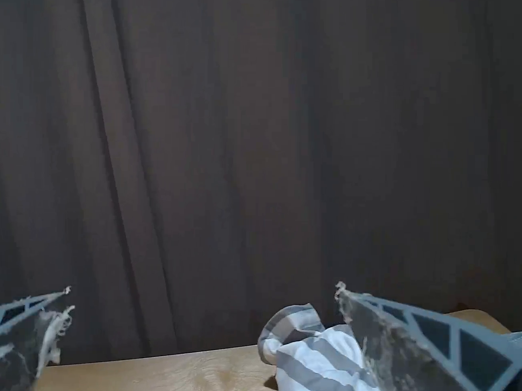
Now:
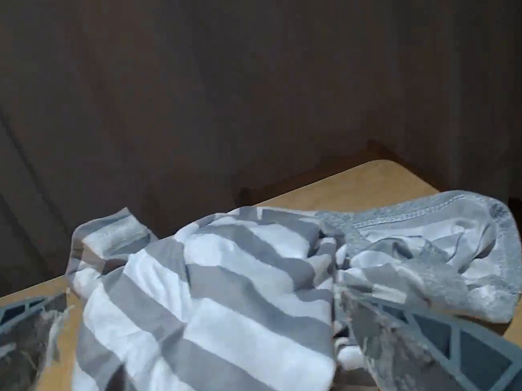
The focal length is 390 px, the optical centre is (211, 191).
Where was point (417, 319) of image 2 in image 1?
on the gripper
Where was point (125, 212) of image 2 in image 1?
[309, 305]
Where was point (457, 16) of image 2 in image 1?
out of view
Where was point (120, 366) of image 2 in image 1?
[331, 382]
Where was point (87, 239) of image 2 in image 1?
[290, 316]
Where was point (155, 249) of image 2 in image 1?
[340, 328]
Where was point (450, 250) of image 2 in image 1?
hidden
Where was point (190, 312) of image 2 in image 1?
hidden
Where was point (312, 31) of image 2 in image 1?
[418, 194]
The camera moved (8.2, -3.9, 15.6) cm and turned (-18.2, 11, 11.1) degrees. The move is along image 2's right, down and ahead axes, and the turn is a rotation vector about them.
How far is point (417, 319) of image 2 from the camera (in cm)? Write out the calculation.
Match in image 1: it moves with the camera, so can't triangulate
Depth by eye ≈ 8.5 cm
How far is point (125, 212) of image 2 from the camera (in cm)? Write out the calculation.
Match in image 1: (309, 305)
Lens distortion: small
Without the rotation = (309, 305) rotated by (18.2, -11, -11.1) degrees = (237, 164)
Shift in x = 237 - 125 = 112 px
Pixels from centre = 237 - 211 = 26 px
Depth = (focal length × move right - pixels from centre × move ahead) / shift = (390 × 8.2 - 26 × 15.6) / 112 = (3198 - 405.6) / 112 = 2792.4 / 112 = 24.9 cm
